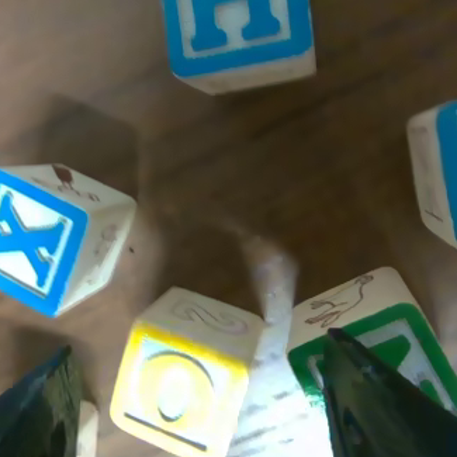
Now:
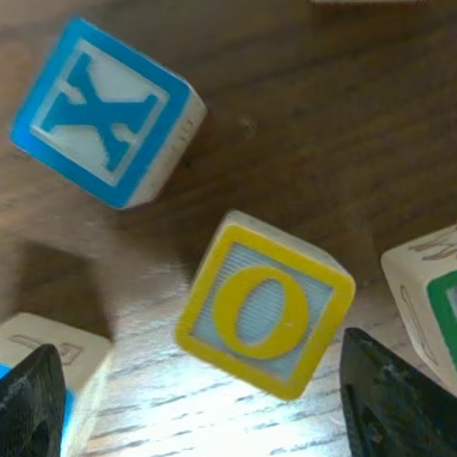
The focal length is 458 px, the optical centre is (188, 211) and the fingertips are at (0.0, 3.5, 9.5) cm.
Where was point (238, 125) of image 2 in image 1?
[165, 214]
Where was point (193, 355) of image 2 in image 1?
[130, 433]
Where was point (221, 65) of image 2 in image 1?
[144, 162]
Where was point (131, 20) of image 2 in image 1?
[65, 135]
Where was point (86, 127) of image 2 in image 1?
[16, 252]
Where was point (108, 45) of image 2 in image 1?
[21, 186]
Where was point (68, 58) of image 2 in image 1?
out of view
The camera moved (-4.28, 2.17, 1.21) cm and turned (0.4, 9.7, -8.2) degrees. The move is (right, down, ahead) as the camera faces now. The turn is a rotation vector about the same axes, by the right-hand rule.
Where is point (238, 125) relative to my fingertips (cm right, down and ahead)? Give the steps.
In image 1: (165, 214)
Lens distortion: small
Without the rotation = (165, 214) rotated by (-0.4, -9.7, 8.2) degrees = (86, 208)
Parallax in x = 86 − 238 = -152 px
Pixels from centre = 86 − 188 = -102 px
Depth = (focal length × move right − pixels from centre × move ahead) / parallax = (458 × (-4.28) − (-102) × 1.21) / (-152) = (-1960.24 − (-123.42)) / (-152) = -1836.82 / (-152) = 12.1 cm
Right of the camera = (x − centre x) × depth / focal length = (238 − 188) × 12.1 / 458 = 1.3 cm
Down from the camera = (y − centre y) × depth / focal length = (125 − 211) × 12.1 / 458 = -2.3 cm
From the fingertips = (right, down, depth) − fingertips = (1.3, -2.3, 12.1) − (0.0, 3.5, 9.5) = (1.3, -5.8, 2.6) cm
Between the fingers? no
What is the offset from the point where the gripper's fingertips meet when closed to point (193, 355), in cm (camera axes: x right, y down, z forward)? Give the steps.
In image 1: (130, 433)
Lens distortion: small
Without the rotation = (130, 433) rotated by (-0.4, -9.7, 8.2) degrees = (15, 430)
Parallax in x = 15 − 193 = -178 px
Pixels from centre = 15 − 188 = -173 px
Depth = (focal length × move right − pixels from centre × move ahead) / parallax = (458 × (-4.28) − (-173) × 1.21) / (-178) = (-1960.24 − (-209.33)) / (-178) = -1750.91 / (-178) = 9.8 cm
Right of the camera = (x − centre x) × depth / focal length = (193 − 188) × 9.8 / 458 = 0.1 cm
Down from the camera = (y − centre y) × depth / focal length = (355 − 211) × 9.8 / 458 = 3.1 cm
From the fingertips = (right, down, depth) − fingertips = (0.1, 3.1, 9.8) − (0.0, 3.5, 9.5) = (0.1, -0.4, 0.3) cm
Between the fingers? yes
